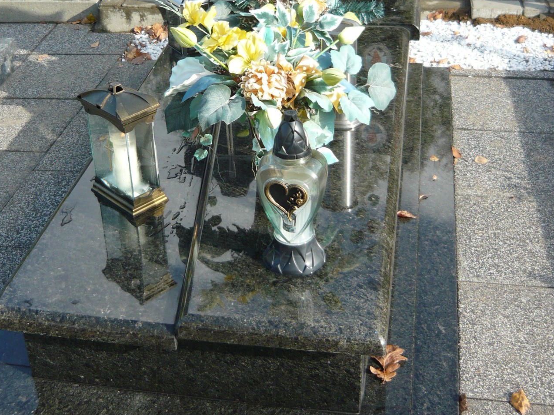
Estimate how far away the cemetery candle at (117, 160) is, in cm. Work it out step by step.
Edge pixels: (114, 83), (137, 219)
Real size ≈ 33.0 cm
Size in pixels = sqrt((137 - 114)^2 + (219 - 83)^2) = 138 px
Focal length ≈ 850 px
Depth = focal length * real size / size in pixels = 850 * 33.0 / 138 = 203.3 cm
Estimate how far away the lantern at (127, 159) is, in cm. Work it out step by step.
Edge pixels: (114, 83), (137, 219)
Real size ≈ 33.0 cm
Size in pixels = sqrt((137 - 114)^2 + (219 - 83)^2) = 138 px
Depth = focal length * real size / size in pixels = 850 * 33.0 / 138 = 203.3 cm
